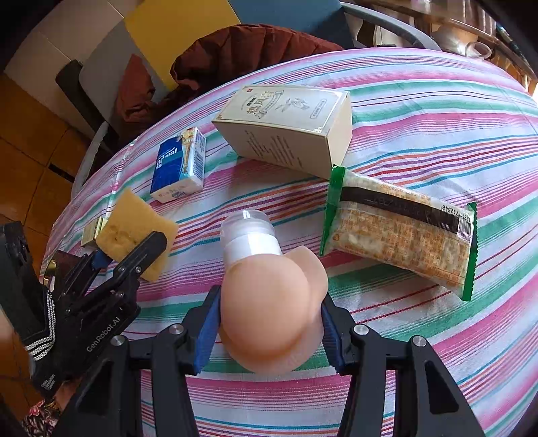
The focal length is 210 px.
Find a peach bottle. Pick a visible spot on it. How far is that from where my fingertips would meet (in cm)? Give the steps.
Where the fingertips would meet: pixel (269, 291), depth ≈ 12.9 cm
Peach bottle: pixel (269, 303), depth ≈ 9.1 cm
Forward = object depth - fingertip depth = 9.1 - 12.9 = -3.8 cm
Right of the fingertips ≈ 0.0 cm
Down from the fingertips ≈ -0.5 cm
Straight-line distance = √(forward² + right² + down²) = √((-3.8)² + 0.0² + (-0.5)²) = 3.8 cm
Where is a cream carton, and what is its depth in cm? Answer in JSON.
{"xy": [285, 128], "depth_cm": 11.5}
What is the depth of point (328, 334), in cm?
8.5
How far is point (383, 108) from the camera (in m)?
0.15
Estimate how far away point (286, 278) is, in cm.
9.5
